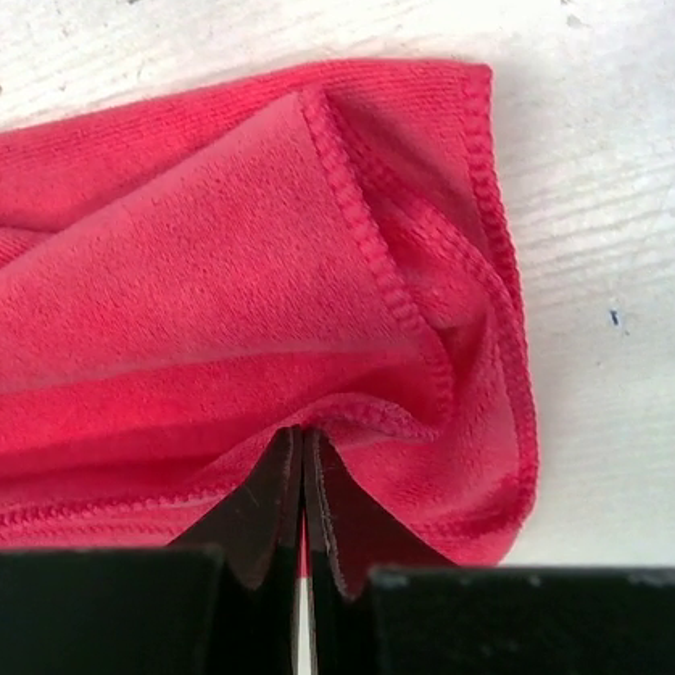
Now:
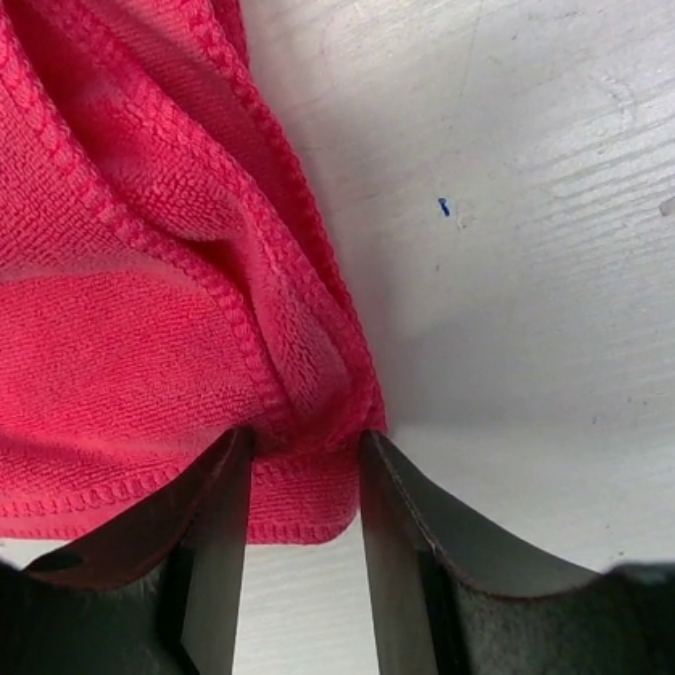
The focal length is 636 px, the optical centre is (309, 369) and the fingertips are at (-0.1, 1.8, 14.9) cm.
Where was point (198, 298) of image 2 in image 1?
[419, 375]
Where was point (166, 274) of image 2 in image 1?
[409, 355]
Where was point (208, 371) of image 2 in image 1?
[401, 436]
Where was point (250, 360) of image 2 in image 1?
[439, 428]
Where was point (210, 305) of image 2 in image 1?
[426, 380]
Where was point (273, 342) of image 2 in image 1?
[465, 417]
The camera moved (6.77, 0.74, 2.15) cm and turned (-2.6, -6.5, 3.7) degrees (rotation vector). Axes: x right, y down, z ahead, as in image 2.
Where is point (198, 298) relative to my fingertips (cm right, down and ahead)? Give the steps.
In image 1: (419, 375)
Lens distortion: small
Without the rotation = (419, 375) rotated by (2.6, 6.5, -3.7) degrees = (494, 336)
Parallax in x = 494 - 198 = 296 px
Pixels from centre = 494 - 309 = 185 px
Depth = (focal length * move right - pixels from centre * move ahead) / parallax = (636 * 6.77 - 185 * 2.15) / 296 = (4305.72 - 397.75) / 296 = 3907.97 / 296 = 13.2 cm
Right of the camera = (x - centre x) * depth / focal length = (198 - 309) * 13.2 / 636 = -2.3 cm
Down from the camera = (y - centre y) * depth / focal length = (298 - 369) * 13.2 / 636 = -1.5 cm
From the fingertips = (right, down, depth) - fingertips = (-2.3, -1.5, 13.2) - (-0.1, 1.8, 14.9) = (-2.2, -3.3, -1.7) cm
Between the fingers? no
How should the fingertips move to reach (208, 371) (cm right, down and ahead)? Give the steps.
In image 1: (401, 436)
Lens distortion: small
Without the rotation = (401, 436) rotated by (2.6, 6.5, -3.7) degrees = (479, 400)
Parallax in x = 479 - 208 = 271 px
Pixels from centre = 479 - 309 = 170 px
Depth = (focal length * move right - pixels from centre * move ahead) / parallax = (636 * 6.77 - 170 * 2.15) / 271 = (4305.72 - 365.5) / 271 = 3940.22 / 271 = 14.5 cm
Right of the camera = (x - centre x) * depth / focal length = (208 - 309) * 14.5 / 636 = -2.3 cm
Down from the camera = (y - centre y) * depth / focal length = (371 - 369) * 14.5 / 636 = 0.0 cm
From the fingertips = (right, down, depth) - fingertips = (-2.3, 0.0, 14.5) - (-0.1, 1.8, 14.9) = (-2.2, -1.8, -0.4) cm
Between the fingers? maybe
